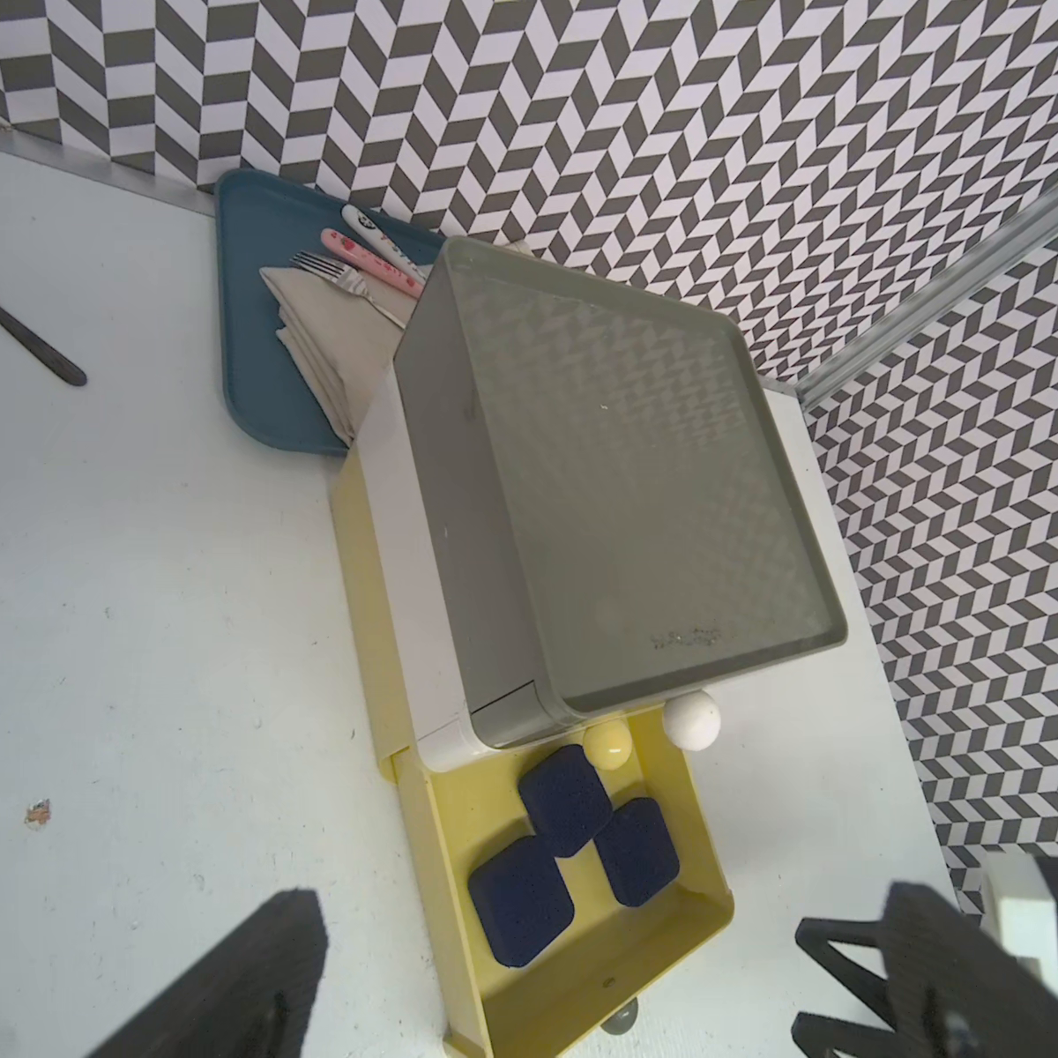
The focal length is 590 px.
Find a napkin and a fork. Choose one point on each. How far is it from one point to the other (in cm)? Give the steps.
Napkin: at (338, 336), depth: about 42.5 cm
Fork: at (308, 262), depth: about 44.9 cm
Offset across the image: about 6.9 cm
Depth offset = 44.9 - 42.5 = 2.4 cm
Total distance = sqrt(offset across the image^2 + depth offset^2) = sqrt(6.9^2 + 2.4^2) = 7.3 cm
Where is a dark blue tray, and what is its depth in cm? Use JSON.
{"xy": [272, 214], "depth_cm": 44.8}
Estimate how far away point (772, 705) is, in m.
0.621
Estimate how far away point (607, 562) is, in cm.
26.1
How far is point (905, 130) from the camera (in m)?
0.551
